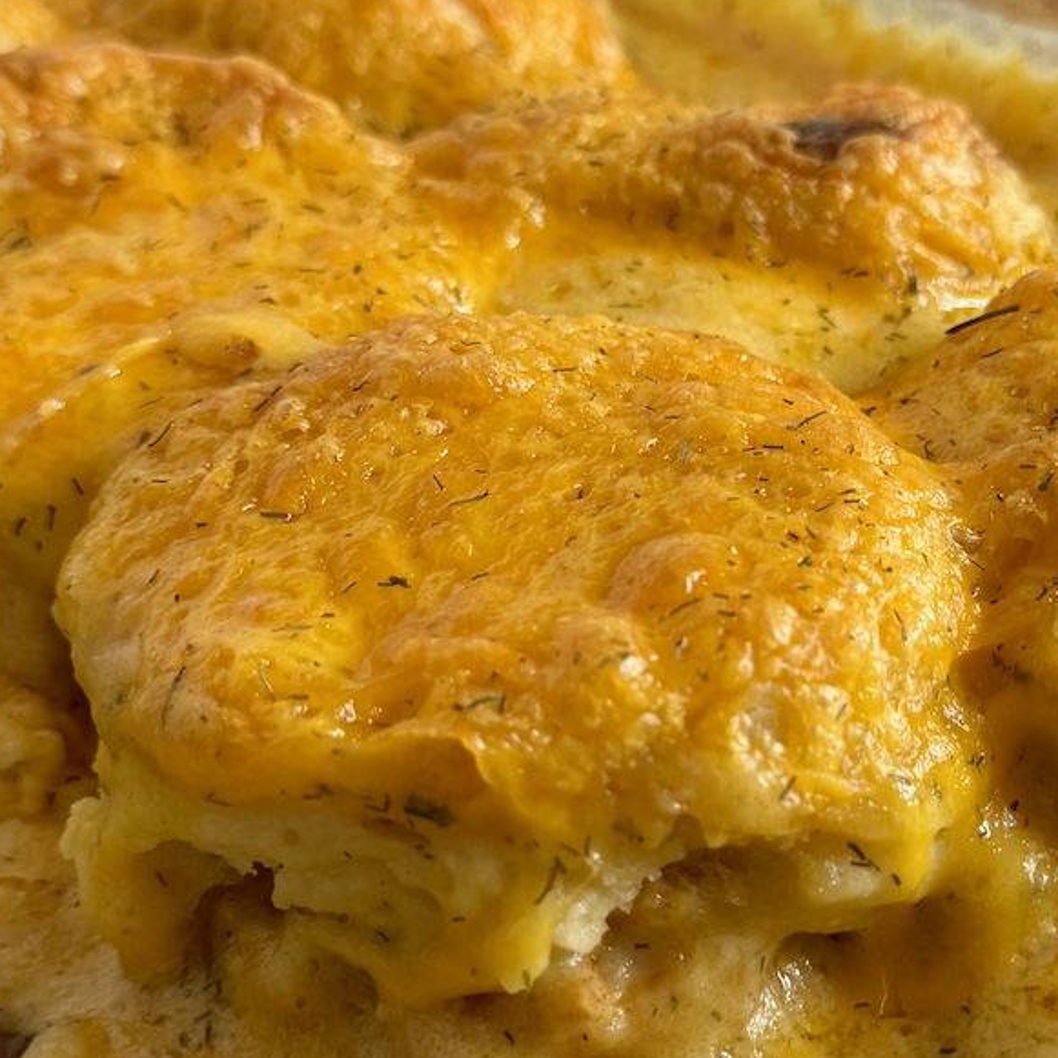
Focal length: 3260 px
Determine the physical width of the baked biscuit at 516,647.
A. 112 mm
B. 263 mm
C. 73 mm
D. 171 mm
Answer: C
